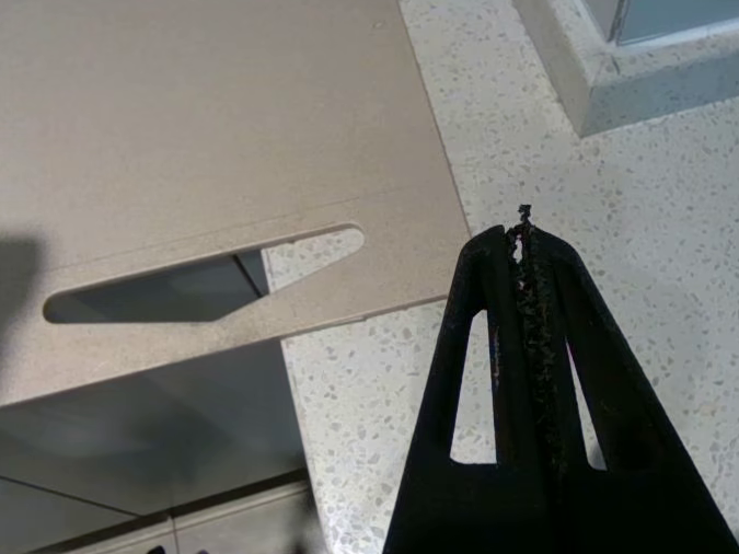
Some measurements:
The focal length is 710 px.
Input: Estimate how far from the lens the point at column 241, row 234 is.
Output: 336 mm
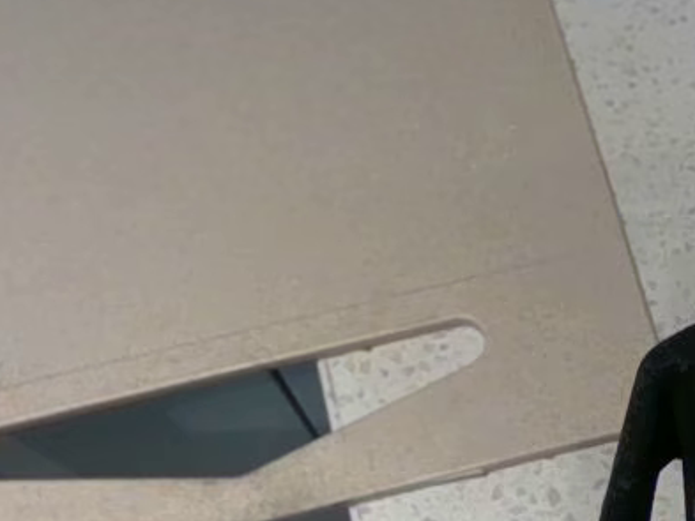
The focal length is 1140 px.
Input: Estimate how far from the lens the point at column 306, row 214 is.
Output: 363 mm
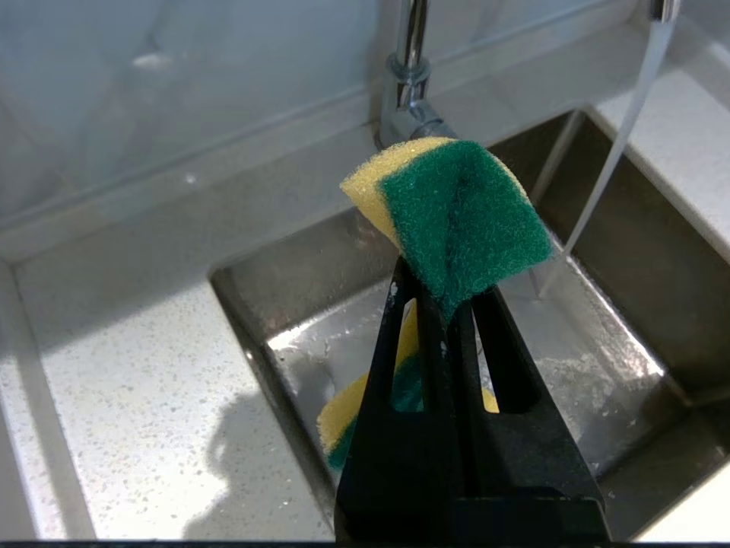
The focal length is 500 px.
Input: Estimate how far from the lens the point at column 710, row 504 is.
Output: 397 mm
